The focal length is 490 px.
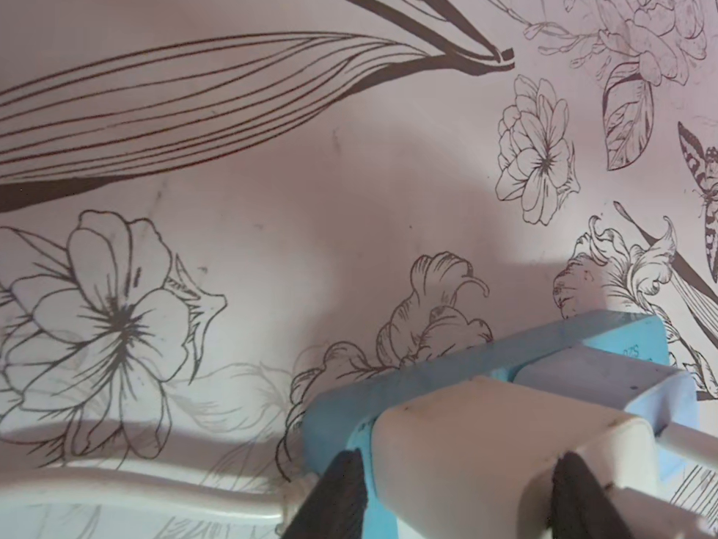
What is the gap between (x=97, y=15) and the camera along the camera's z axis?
5.71 inches

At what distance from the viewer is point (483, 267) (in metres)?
0.201

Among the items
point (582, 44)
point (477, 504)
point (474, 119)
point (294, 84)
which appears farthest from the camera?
point (582, 44)

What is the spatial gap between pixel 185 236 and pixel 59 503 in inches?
2.60

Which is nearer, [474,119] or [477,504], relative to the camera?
[477,504]

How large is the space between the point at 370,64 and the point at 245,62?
0.145 feet

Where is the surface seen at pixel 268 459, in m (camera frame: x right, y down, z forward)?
(-0.025, 0.052, 0.166)

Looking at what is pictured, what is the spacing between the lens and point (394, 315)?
184 mm

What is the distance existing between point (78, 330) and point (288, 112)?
0.264 ft

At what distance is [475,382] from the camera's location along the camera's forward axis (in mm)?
147

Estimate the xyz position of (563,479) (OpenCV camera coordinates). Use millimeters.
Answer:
(36, 34, 85)

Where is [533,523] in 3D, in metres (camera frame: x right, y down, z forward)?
(0.034, 0.045, 0.095)

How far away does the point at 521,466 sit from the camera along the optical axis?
0.327ft

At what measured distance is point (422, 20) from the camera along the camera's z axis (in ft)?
0.618

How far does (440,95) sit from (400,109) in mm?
20

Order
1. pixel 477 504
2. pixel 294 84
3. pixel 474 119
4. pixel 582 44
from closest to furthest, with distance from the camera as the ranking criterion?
pixel 477 504 < pixel 294 84 < pixel 474 119 < pixel 582 44

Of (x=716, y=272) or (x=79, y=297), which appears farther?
(x=716, y=272)

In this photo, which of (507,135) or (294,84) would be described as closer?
(294,84)

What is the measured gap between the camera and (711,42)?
289mm

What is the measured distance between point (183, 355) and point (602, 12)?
0.250 meters

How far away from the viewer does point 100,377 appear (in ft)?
0.486

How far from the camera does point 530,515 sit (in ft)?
0.311

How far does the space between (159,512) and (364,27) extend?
15.5cm
